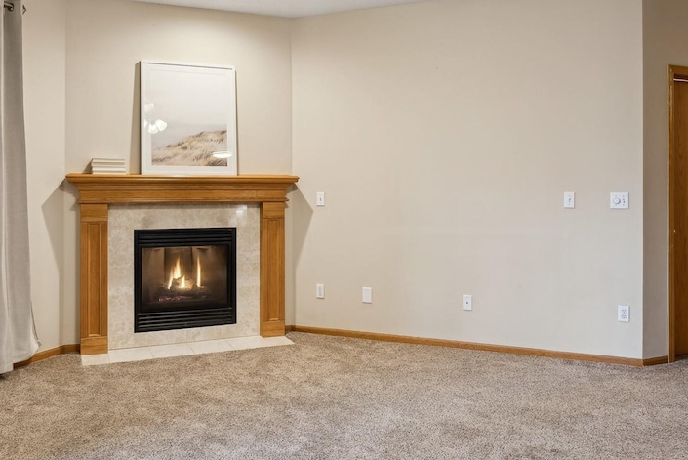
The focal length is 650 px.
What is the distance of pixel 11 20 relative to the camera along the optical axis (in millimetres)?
3956

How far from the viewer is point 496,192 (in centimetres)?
474

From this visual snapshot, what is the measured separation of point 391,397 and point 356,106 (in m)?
2.32

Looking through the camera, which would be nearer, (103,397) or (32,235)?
(103,397)

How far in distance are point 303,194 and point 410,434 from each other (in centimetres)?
250

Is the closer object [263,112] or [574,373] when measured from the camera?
[574,373]

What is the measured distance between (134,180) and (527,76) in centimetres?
286

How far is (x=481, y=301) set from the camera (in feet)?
15.8

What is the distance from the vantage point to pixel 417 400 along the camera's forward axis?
3654 mm

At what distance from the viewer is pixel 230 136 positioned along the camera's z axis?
4.96 metres

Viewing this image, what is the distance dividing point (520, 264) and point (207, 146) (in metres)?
2.45

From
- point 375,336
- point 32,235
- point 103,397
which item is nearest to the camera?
point 103,397

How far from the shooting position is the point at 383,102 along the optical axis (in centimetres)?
498

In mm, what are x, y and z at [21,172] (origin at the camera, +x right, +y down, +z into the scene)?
(-2056, -367, 4047)

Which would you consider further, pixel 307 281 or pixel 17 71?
pixel 307 281

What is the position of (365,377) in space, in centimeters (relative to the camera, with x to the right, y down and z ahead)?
(13, 90, 409)

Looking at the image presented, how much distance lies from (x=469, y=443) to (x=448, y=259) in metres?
1.99

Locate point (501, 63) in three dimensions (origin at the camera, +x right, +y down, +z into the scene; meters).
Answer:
(1.12, -1.19, 4.66)

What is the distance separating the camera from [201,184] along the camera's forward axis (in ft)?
15.7

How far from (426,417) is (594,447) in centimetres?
78

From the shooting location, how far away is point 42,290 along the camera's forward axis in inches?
173

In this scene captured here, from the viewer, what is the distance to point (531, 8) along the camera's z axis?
15.0 feet

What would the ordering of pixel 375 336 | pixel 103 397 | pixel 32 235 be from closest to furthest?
pixel 103 397 < pixel 32 235 < pixel 375 336
